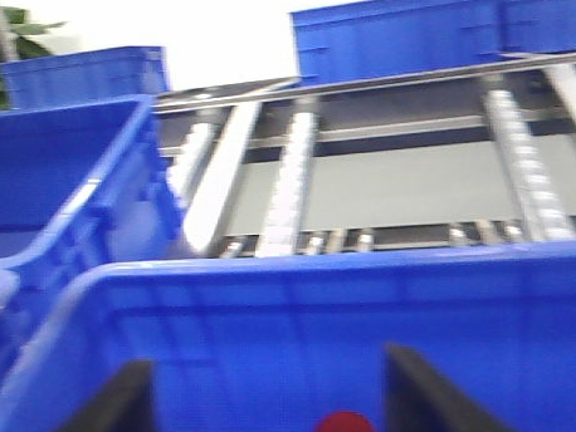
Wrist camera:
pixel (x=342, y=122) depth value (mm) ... 1052
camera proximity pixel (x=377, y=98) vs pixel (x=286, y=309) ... pixel (x=286, y=309)
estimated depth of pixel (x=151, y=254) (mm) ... 657
